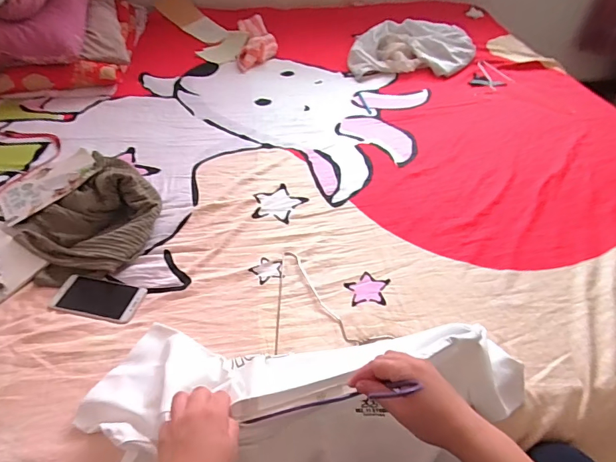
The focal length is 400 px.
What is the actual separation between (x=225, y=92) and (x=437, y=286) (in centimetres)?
88.5

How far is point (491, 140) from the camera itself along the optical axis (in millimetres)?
1035

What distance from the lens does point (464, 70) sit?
131.7cm

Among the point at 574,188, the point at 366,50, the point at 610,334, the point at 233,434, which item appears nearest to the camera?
the point at 233,434

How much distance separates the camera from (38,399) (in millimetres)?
549

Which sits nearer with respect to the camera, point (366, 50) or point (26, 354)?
point (26, 354)

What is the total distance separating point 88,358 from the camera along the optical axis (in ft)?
1.959

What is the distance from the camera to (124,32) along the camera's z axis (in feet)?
4.556

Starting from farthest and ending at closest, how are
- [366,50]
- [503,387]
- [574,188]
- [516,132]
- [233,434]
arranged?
[366,50] → [516,132] → [574,188] → [503,387] → [233,434]

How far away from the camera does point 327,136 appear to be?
3.483 feet

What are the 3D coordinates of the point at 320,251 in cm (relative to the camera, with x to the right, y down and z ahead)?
(2.5, 4.0, 77.7)

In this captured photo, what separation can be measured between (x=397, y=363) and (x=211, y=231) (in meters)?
0.500

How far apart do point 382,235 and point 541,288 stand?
0.297 metres

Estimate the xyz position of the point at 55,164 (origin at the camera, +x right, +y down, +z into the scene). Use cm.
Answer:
(-58.8, -15.5, 92.1)

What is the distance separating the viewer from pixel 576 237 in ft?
2.594

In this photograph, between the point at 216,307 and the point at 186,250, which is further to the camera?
the point at 186,250

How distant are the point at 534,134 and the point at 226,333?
0.931m

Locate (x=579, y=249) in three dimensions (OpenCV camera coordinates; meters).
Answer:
(0.529, 0.036, 0.769)

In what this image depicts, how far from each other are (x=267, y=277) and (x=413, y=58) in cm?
100.7

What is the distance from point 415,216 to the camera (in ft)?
2.726

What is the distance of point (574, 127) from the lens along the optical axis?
1043mm

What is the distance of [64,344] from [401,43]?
52.16 inches

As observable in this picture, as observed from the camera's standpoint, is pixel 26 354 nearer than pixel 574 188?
Yes
